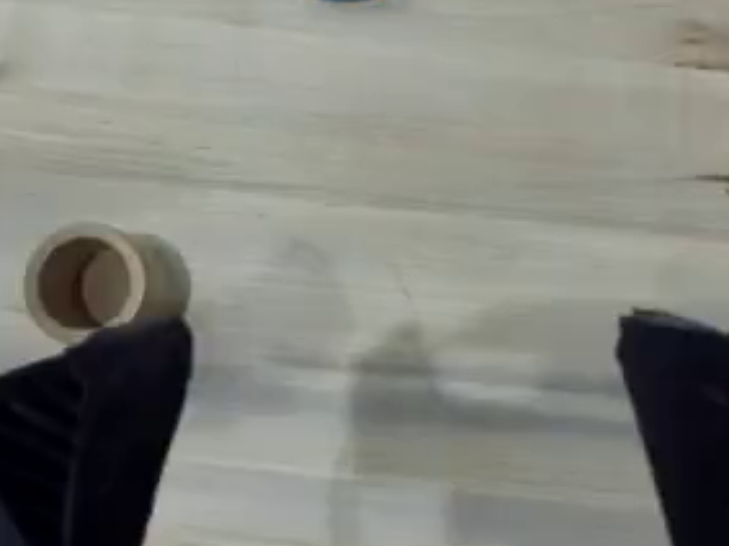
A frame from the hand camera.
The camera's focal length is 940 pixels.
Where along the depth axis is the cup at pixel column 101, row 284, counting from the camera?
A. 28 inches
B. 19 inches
B
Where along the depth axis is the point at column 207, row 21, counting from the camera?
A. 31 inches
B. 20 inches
B
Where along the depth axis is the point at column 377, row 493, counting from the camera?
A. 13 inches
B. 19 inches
B
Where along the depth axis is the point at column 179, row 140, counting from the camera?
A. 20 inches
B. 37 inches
A
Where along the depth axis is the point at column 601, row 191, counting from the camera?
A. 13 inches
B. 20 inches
B
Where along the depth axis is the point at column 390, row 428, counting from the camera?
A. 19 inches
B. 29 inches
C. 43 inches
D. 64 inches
A
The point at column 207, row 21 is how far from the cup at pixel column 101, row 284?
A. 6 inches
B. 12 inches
A
